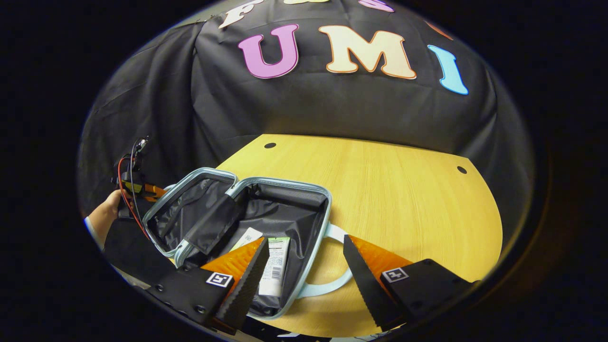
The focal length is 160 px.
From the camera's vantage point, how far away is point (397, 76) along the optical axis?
39.1 cm

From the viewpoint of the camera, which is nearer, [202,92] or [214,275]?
[214,275]

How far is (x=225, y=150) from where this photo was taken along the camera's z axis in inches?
32.94

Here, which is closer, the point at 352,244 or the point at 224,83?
the point at 352,244

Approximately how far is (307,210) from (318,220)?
44 mm

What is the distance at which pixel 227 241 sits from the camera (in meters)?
0.274

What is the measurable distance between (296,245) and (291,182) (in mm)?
149

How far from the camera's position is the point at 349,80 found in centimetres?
47.0

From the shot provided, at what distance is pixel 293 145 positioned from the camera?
64.3 cm

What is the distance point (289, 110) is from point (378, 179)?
19.53 inches

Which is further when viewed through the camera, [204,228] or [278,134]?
[278,134]

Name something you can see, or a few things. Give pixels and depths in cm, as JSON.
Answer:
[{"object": "desk", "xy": [403, 199], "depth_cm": 34.6}, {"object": "white tube", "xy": [274, 266], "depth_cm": 21.5}, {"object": "pale handle", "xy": [326, 289], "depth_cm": 17.8}]

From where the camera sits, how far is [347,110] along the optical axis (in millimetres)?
565

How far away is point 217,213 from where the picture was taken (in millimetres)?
275

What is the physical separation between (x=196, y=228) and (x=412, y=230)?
464 millimetres

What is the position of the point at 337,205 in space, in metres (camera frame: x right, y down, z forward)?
(0.082, 0.084, 0.362)

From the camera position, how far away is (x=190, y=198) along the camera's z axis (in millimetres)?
362

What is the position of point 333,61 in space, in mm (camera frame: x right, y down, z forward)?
(111, -500, 427)
